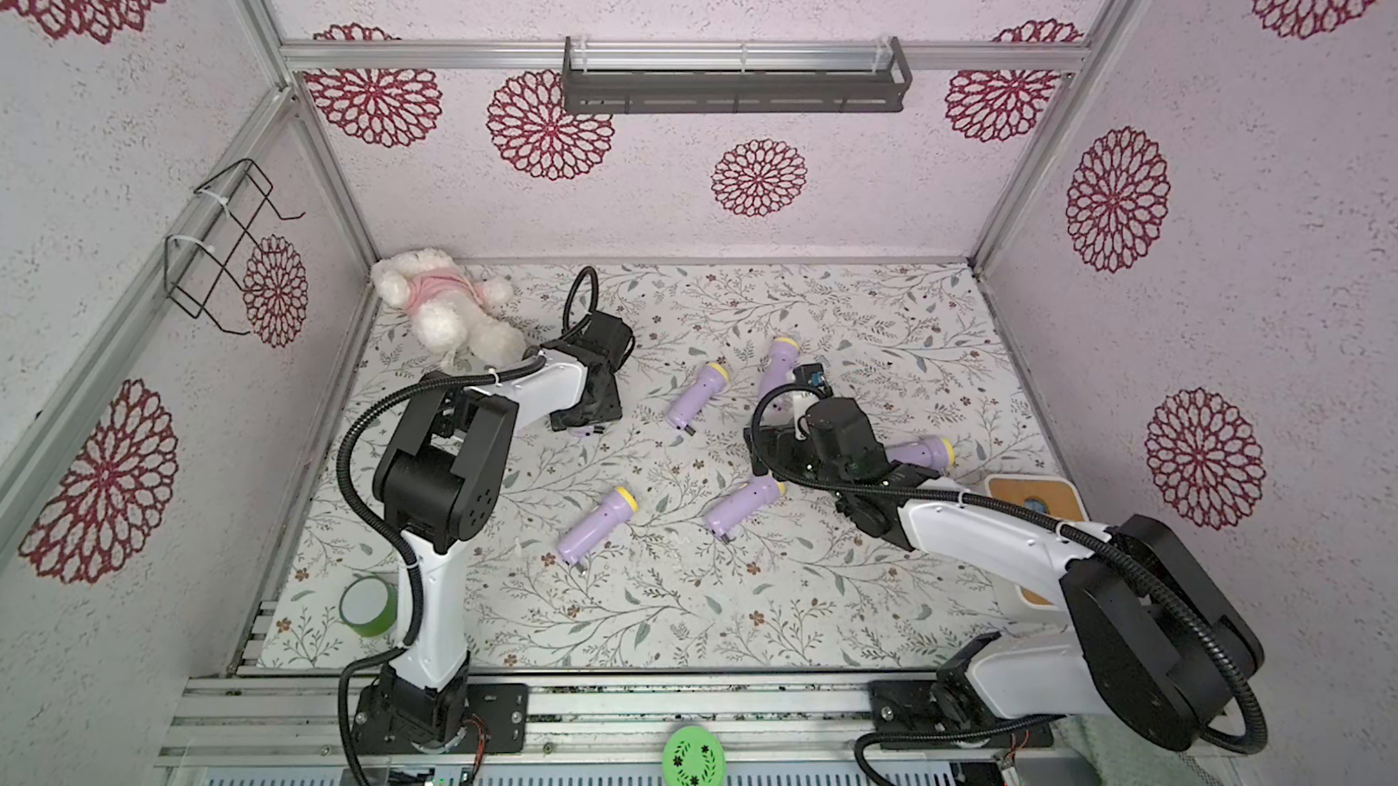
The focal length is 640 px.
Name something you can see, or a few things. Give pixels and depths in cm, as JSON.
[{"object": "purple flashlight", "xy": [620, 504], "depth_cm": 88.9}]
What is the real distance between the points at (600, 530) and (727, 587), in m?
0.187
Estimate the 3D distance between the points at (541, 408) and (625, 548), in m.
0.330
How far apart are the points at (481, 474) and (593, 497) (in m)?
0.417
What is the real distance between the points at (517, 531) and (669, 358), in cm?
37.2
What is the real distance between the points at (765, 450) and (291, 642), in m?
0.644
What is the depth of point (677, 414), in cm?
99.1
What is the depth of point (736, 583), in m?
0.858
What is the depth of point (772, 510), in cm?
92.2
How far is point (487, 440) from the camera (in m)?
0.544
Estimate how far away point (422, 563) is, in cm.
57.1
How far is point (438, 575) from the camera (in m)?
0.572
